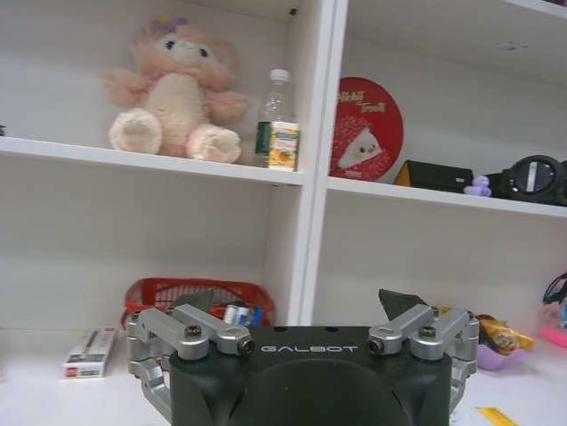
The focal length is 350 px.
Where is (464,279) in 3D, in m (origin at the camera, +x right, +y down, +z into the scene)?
(0.463, 0.171, 0.892)

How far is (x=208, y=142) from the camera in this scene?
0.53 meters

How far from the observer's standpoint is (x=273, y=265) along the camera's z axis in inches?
26.35

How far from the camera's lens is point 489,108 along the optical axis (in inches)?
34.14

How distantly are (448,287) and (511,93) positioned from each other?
513mm

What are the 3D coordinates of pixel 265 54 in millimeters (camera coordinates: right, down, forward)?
(-38, -331, 729)

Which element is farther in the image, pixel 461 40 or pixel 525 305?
pixel 525 305

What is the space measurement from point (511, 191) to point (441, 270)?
0.850 feet

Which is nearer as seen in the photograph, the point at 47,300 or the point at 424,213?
the point at 47,300

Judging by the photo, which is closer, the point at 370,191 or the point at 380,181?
the point at 370,191

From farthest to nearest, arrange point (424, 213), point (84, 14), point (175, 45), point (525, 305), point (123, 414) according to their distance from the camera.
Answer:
point (525, 305) > point (424, 213) > point (84, 14) > point (175, 45) > point (123, 414)

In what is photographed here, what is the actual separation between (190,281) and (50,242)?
10.90 inches

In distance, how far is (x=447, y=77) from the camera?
0.83 metres

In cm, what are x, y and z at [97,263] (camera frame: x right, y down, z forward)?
(-36.8, 10.1, 68.7)

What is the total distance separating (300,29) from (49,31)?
0.46 m

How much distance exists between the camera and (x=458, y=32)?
69.7cm

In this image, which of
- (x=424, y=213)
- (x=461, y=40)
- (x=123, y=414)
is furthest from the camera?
(x=424, y=213)

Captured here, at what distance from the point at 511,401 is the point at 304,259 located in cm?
45.1

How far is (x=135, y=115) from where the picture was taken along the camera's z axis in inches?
19.05

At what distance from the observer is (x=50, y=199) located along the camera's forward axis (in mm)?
659

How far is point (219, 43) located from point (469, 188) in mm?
555

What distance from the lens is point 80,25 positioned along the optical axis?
0.65 metres

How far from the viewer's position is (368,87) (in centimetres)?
71.3
